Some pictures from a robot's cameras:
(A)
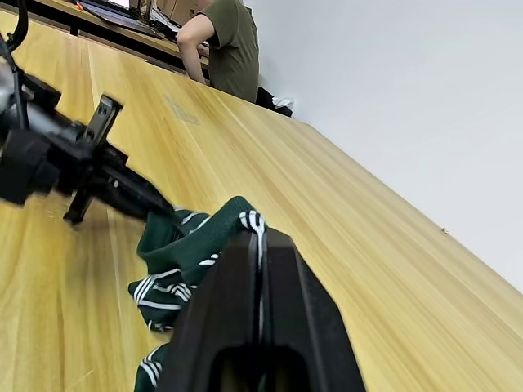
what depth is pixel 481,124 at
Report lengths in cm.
60.1 cm
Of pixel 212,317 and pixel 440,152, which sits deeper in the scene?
pixel 440,152
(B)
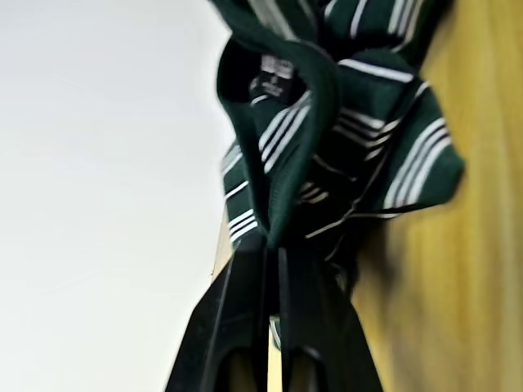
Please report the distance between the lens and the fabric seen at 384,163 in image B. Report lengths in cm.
9.7 cm
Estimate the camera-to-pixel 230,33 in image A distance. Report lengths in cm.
102.3 cm
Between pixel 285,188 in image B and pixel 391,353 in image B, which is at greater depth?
pixel 391,353 in image B
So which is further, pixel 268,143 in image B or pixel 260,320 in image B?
pixel 268,143 in image B
